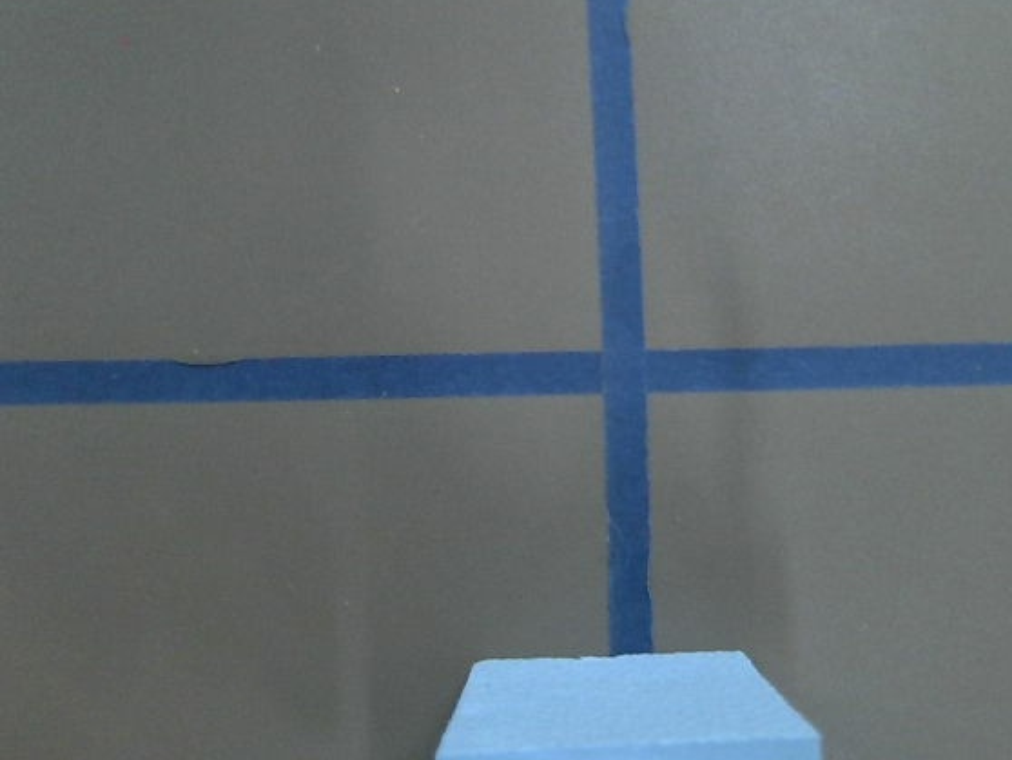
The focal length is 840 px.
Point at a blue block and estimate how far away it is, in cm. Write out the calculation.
Location: (650, 737)
Opposite edges: (443, 736), (818, 736)
Apparent size = 818 − 443 = 375 px
Real size ≈ 6.0 cm
Distance = focal length × real size / apparent size = 840 × 6.0 / 375 = 13.4 cm
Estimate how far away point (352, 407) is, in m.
0.193
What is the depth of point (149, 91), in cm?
19.8
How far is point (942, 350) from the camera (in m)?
0.196
